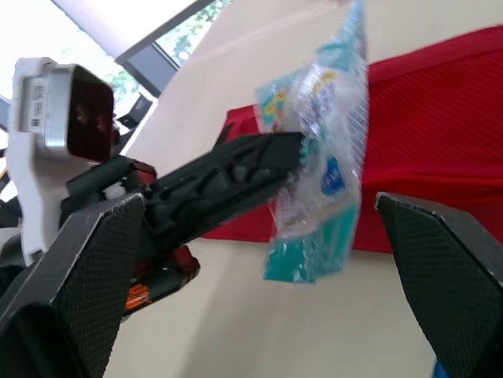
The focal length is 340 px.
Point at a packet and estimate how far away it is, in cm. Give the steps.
Location: (326, 105)
Opposite edges: (307, 283), (334, 37)
Size in pixels = √((334 − 307)² + (283 − 37)²) = 247 px
Actual size ≈ 10.0 cm
Distance from the camera = focal length × actual size ÷ size in pixels = 340 × 10.0 ÷ 247 = 13.8 cm
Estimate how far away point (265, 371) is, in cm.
21.5
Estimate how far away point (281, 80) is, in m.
0.158
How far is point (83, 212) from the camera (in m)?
0.080
